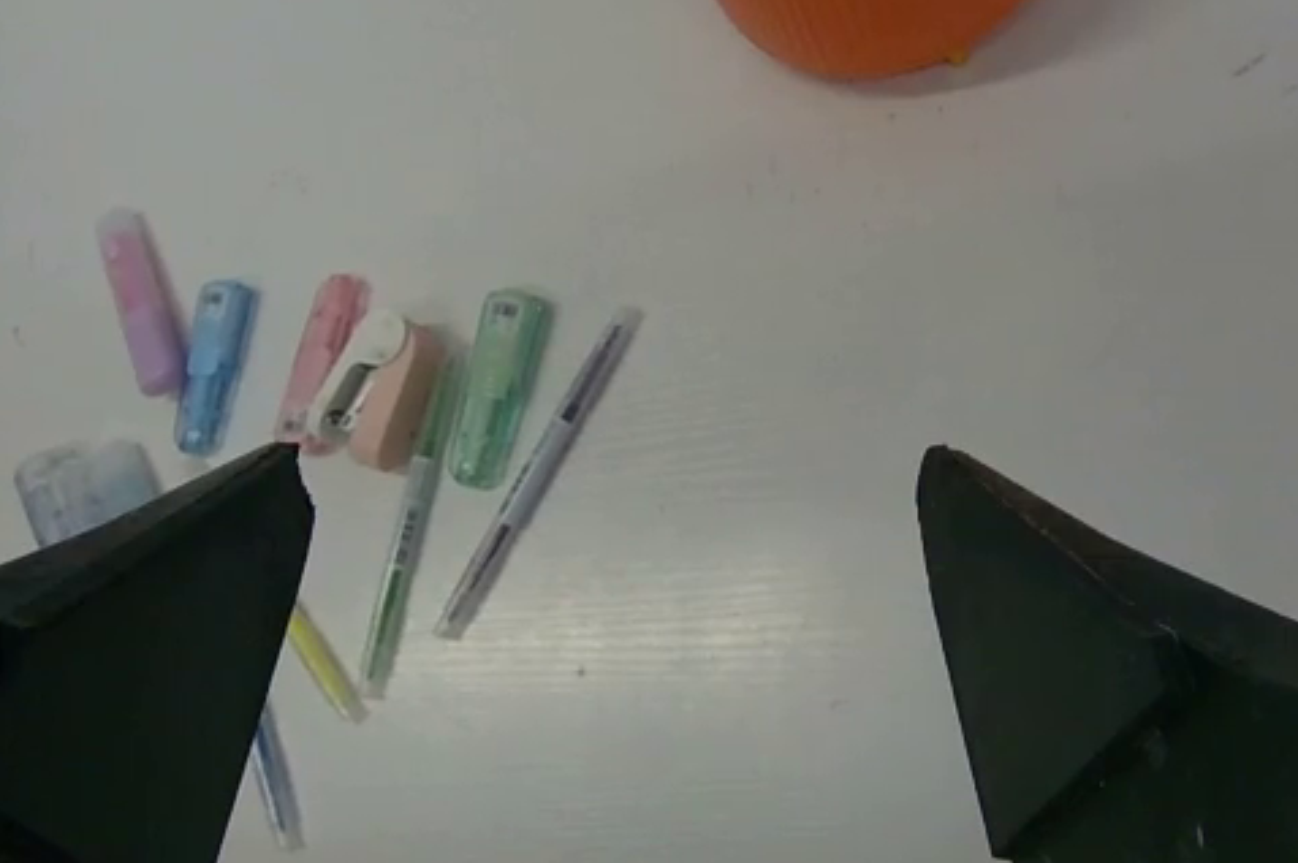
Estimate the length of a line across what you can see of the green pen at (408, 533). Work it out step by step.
Real size ~ 14.3 cm
Edges: (369, 697), (451, 362)
Apparent size = sqrt((451 - 369)**2 + (697 - 362)**2) = 345 px
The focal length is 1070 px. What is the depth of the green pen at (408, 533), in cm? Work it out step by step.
Depth = focal length * real size / apparent size = 1070 * 14.3 / 345 = 44.4 cm
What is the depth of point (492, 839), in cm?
39.9
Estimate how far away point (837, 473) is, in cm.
39.5
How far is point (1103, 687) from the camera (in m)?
0.088
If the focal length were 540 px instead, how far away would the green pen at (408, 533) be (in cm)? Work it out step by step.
Depth = focal length * real size / apparent size = 540 * 14.3 / 345 = 22.4 cm
